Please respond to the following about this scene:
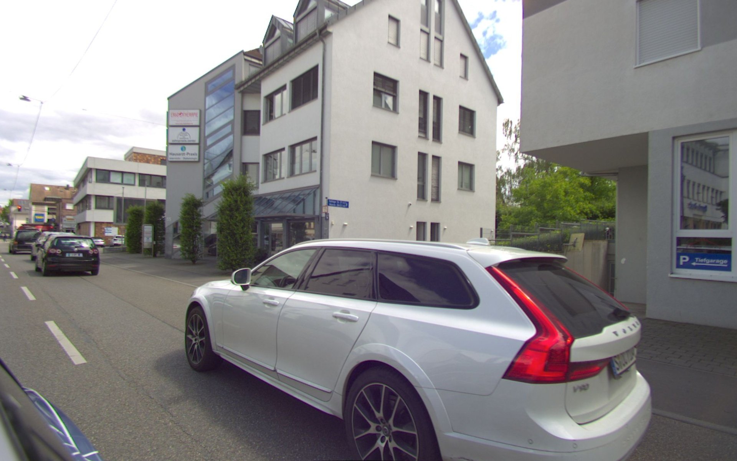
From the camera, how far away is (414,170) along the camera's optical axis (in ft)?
65.1

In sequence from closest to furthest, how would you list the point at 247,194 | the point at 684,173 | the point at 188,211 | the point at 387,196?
the point at 684,173, the point at 247,194, the point at 387,196, the point at 188,211

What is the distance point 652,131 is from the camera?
7692 mm

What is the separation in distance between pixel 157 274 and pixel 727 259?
58.9 ft

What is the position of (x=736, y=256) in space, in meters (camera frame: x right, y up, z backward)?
(6.60, -0.46, -6.76)

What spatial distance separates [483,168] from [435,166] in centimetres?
423

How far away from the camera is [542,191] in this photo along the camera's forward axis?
30.9m

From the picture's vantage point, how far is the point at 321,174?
1666cm

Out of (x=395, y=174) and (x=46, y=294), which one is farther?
(x=395, y=174)

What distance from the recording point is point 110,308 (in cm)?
800

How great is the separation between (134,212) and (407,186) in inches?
979

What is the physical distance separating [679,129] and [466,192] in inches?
606

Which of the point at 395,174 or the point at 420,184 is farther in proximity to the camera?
the point at 420,184

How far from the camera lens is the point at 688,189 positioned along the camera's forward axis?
7.34 metres

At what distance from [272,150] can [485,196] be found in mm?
13166

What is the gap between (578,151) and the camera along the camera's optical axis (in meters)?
9.63

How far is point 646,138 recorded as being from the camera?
8362mm

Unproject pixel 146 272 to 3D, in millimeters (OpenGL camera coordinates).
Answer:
(-9615, -1887, -17044)

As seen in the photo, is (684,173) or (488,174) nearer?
(684,173)

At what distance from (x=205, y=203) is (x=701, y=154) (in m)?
23.2

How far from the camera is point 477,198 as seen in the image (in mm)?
23440

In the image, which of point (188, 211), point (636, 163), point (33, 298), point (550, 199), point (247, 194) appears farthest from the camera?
point (550, 199)

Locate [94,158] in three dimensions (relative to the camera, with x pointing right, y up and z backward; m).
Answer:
(-37.13, 9.56, -53.02)
